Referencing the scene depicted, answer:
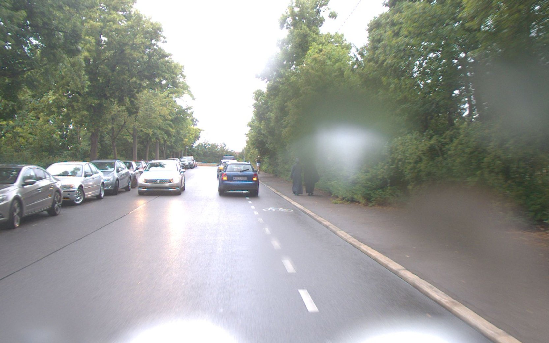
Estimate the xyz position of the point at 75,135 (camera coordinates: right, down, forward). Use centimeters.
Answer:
(-1609, -276, 4328)

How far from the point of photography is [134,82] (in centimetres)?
3145

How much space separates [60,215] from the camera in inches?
581

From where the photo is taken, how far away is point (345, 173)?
1942 centimetres

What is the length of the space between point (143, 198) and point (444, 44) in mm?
12497

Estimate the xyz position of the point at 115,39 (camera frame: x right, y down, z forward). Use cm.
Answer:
(-841, -667, 2821)

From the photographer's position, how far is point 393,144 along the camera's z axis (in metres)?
16.5

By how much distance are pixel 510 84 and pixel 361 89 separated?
305 inches

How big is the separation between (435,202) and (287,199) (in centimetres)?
747

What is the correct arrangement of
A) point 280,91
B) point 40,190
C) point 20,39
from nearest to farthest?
point 40,190 → point 20,39 → point 280,91

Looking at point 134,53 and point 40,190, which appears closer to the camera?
point 40,190

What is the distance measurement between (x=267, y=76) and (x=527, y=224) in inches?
841

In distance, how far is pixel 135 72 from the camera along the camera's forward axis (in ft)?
97.5

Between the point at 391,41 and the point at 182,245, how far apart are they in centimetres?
879

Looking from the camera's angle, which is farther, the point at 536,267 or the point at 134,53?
the point at 134,53

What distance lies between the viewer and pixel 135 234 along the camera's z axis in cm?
1092

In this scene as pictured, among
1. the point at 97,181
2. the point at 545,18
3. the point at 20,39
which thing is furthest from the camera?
the point at 97,181

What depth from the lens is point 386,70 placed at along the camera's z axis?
17651 mm

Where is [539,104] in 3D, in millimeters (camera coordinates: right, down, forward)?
(6164, -1485, 12244)

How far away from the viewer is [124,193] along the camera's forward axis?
23678 millimetres

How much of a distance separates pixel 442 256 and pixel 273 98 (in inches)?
1022

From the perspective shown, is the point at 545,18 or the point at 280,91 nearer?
the point at 545,18

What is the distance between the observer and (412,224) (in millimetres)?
12601
